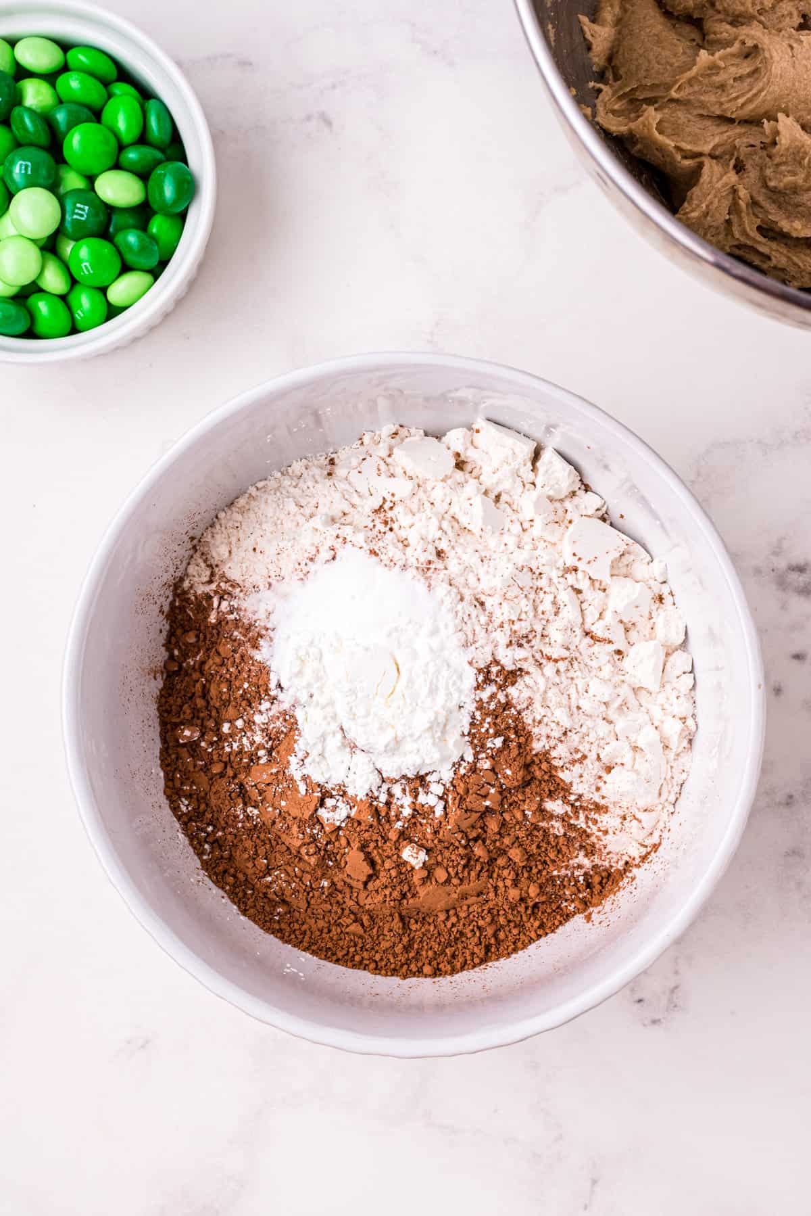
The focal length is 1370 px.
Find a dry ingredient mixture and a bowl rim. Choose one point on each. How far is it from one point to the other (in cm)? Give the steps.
Dry ingredient mixture: at (422, 702), depth ~ 35.5 cm
Bowl rim: at (304, 1023), depth ~ 35.6 cm
Difference across the image ~ 8.9 cm
Depth difference = 35.6 - 35.5 = 0.1 cm
Distance = sqrt(difference across the image**2 + depth difference**2) = sqrt(8.9**2 + 0.1**2) = 8.9 cm
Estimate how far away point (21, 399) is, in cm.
40.5
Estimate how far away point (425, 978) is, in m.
0.373
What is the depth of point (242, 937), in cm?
37.6
